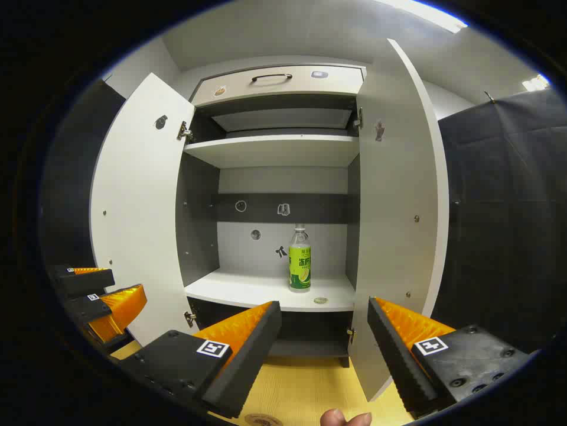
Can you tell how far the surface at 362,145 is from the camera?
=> ~38.2 cm
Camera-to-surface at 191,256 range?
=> ~53.9 cm
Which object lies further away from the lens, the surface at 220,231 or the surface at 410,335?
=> the surface at 220,231
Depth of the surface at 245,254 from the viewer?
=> ~73.3 cm
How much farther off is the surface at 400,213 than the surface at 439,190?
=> ~7.9 cm
